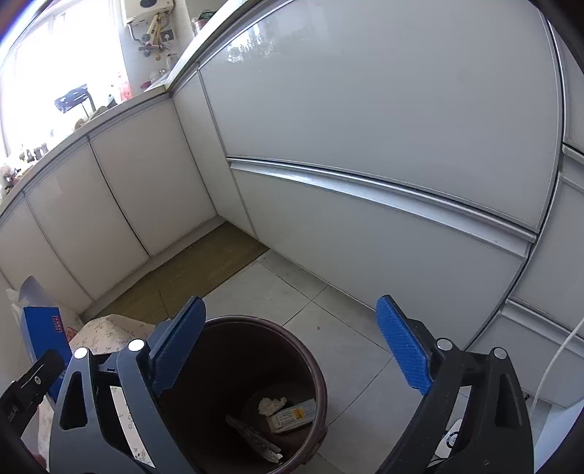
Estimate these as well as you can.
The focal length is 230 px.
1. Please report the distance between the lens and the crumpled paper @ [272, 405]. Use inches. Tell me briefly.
15.7 inches from the camera.
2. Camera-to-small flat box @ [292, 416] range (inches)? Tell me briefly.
The small flat box @ [292, 416] sits about 14.1 inches away.
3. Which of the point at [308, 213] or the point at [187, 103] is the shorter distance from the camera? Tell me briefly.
The point at [308, 213] is the nearer one.
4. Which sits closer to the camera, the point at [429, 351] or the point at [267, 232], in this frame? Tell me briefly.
Pretty sure it's the point at [429, 351].
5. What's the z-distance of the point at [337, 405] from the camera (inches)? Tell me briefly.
The camera is 15.5 inches from the point at [337, 405].
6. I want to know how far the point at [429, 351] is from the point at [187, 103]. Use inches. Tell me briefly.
Roughly 34.6 inches in a straight line.
